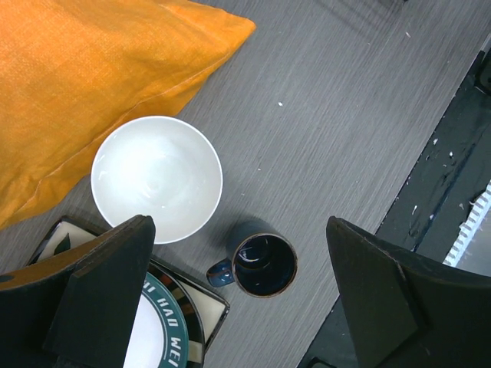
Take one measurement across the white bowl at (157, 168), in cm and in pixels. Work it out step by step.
Physical size ≈ 11.7 cm
Edges: (97, 154), (218, 201)
Size in the image = √((218 − 97)² + (201 − 154)²) = 130 px
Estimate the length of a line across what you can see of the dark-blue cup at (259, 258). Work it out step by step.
Physical size ≈ 6.4 cm
Edges: (242, 288), (276, 231)
Size in the image = √((276 − 242)² + (288 − 231)²) = 66 px
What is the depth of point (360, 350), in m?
0.109
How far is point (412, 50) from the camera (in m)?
0.374
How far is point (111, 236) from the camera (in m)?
0.110
